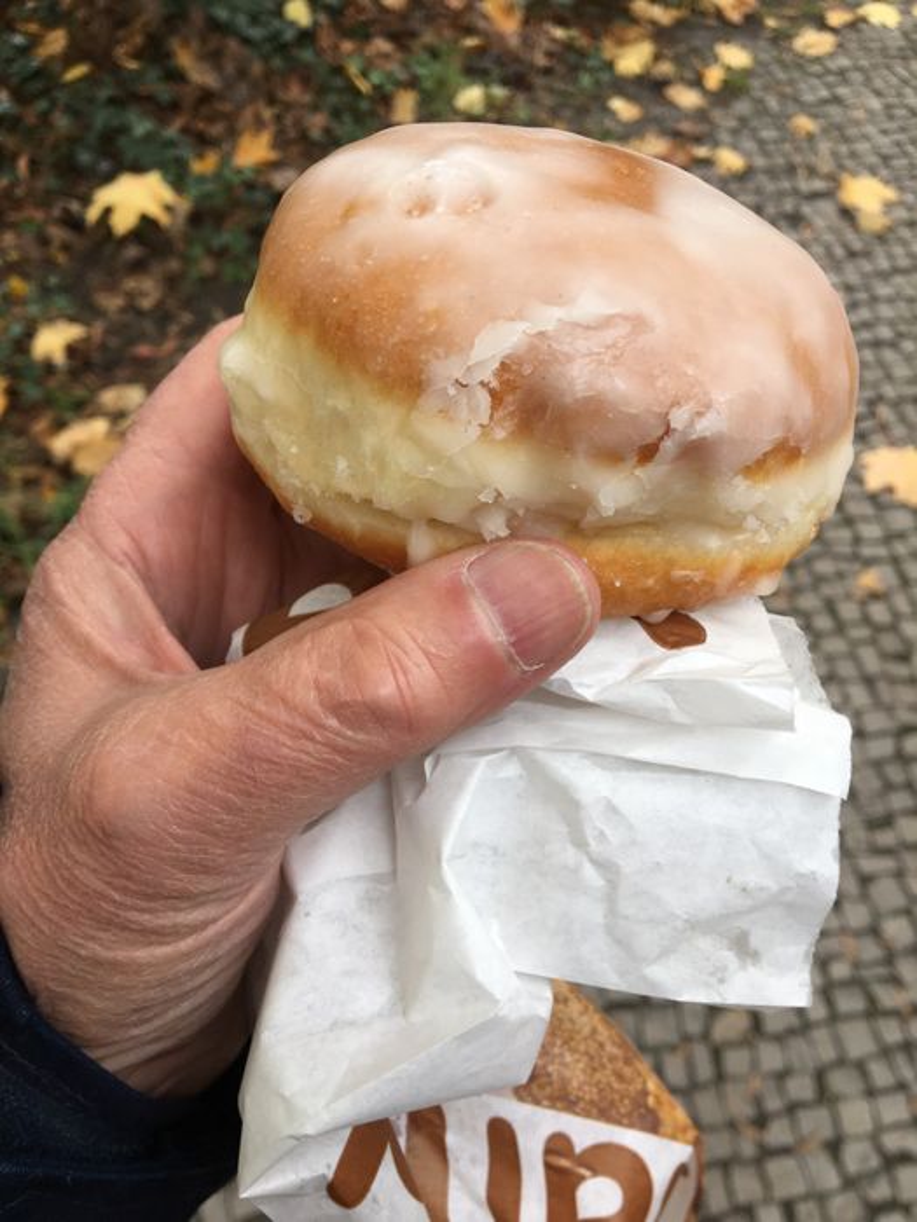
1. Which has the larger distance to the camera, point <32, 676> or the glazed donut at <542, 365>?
point <32, 676>
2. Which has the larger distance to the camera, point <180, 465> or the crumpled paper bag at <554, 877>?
point <180, 465>
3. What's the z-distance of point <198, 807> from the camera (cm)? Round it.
roughly 27 centimeters
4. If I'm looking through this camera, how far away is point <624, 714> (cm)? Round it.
roughly 28 centimeters
